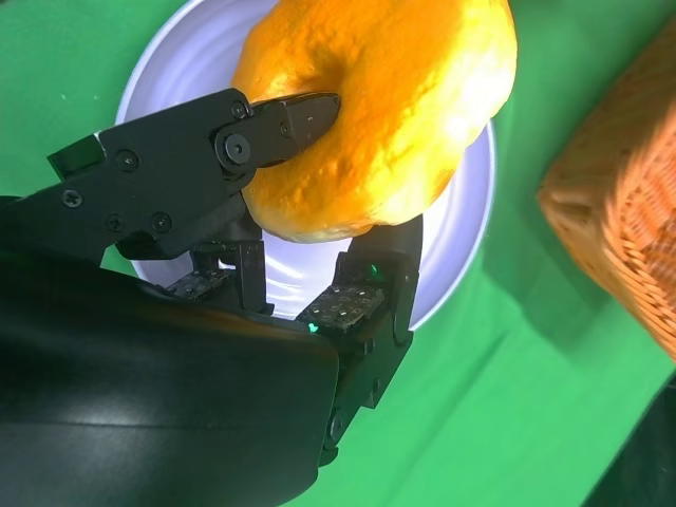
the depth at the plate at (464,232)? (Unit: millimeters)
roughly 244 mm

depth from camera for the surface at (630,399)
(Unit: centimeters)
roughly 37.3 cm

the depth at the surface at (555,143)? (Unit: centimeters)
roughly 27.7 cm

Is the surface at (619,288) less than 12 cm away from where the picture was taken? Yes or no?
no

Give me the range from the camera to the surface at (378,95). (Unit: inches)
roughly 4.4 in

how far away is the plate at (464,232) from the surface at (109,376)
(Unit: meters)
roughly 0.212 m

